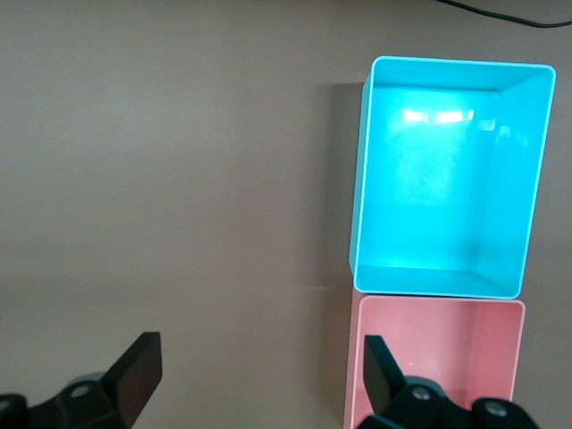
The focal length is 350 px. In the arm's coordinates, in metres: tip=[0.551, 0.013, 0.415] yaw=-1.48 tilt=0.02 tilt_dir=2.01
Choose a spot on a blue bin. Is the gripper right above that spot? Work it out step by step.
Blue bin: at (357, 222)
Spot straight below the gripper: (284, 220)
Gap right in the picture ~ 0.107 m
Gap up in the picture ~ 0.007 m
Picture right, in the arm's axes = (cos(yaw), sin(yaw)) = (cos(-1.48), sin(-1.48)) = (0.091, -0.996)
Picture up, in the arm's axes = (-sin(yaw), cos(yaw)) = (0.996, 0.091)
Move = gap right * picture right + gap up * picture up = 0.107 * (0.091, -0.996) + 0.007 * (0.996, 0.091) = (0.017, -0.106) m
New position = tip + move = (0.551, 0.013) + (0.017, -0.106) = (0.568, -0.093) m
Distance to move = sqrt(0.017**2 + (-0.106)**2) = 0.107 m
Lined up (within 0.02 m)? 0.107 >= 0.02, so no
